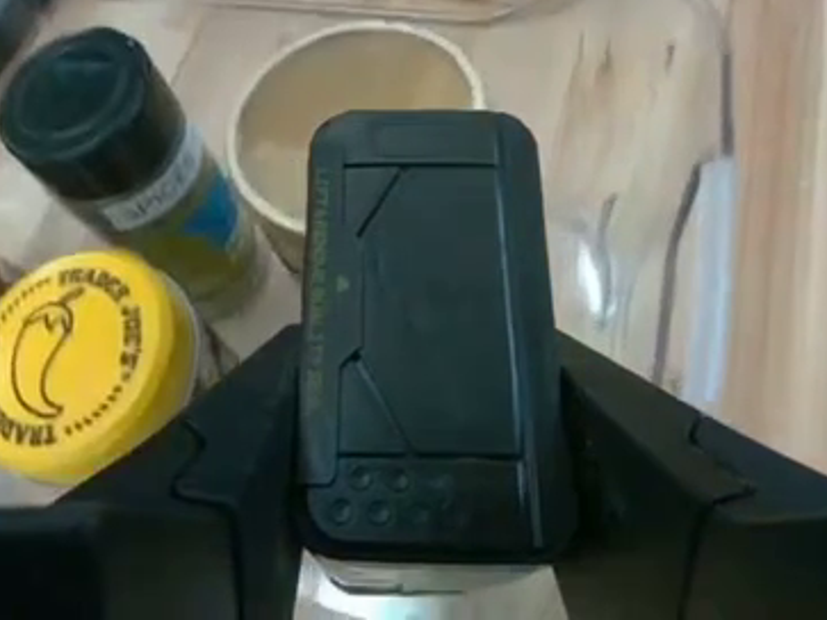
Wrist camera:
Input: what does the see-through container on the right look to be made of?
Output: It looks like clear plastic or glass.
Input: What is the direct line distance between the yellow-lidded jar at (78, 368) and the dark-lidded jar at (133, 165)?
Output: 6.7 cm
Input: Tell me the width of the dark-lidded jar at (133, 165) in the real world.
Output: 3.9 cm
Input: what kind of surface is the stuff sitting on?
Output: It's a light surface with a wood grain look.
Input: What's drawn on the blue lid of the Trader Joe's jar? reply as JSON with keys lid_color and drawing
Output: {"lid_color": "yellow, not blue", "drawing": "an eggplant-like vegetable outline"}
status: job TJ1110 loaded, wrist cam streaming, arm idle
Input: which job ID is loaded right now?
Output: The loaded job is TJ1110.
